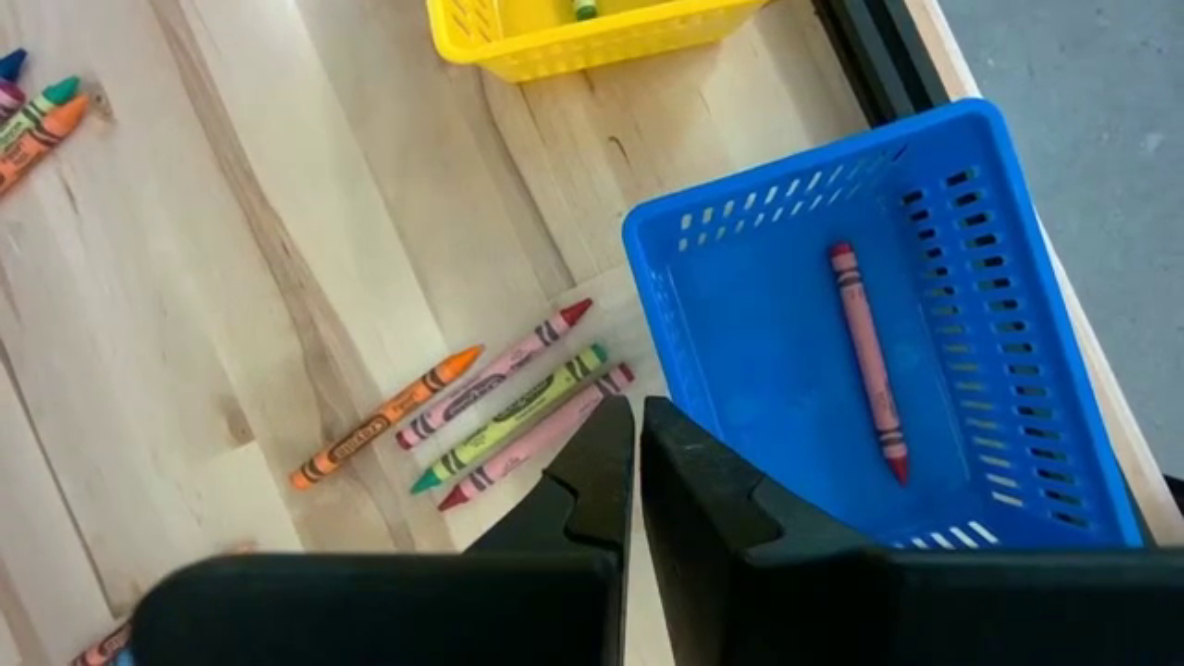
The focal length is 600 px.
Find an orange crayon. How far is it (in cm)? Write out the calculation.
Position in the image: (441, 376)
Edges: (294, 485), (481, 346)
Size in pixels = sqrt((481 - 294)**2 + (485 - 346)**2) = 233 px
True size ~ 9.4 cm
Depth = focal length * true size / size in pixels = 600 * 9.4 / 233 = 24.2 cm
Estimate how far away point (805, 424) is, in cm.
22.7
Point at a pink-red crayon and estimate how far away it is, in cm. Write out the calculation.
Position in the image: (894, 450)
Edges: (839, 243), (903, 484)
Size in pixels = sqrt((903 - 839)**2 + (484 - 243)**2) = 249 px
True size ~ 9.2 cm
Depth = focal length * true size / size in pixels = 600 * 9.2 / 249 = 22.2 cm
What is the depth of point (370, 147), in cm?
23.9
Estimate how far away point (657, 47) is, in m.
0.22
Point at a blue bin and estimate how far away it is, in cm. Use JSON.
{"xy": [911, 191], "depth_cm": 21.1}
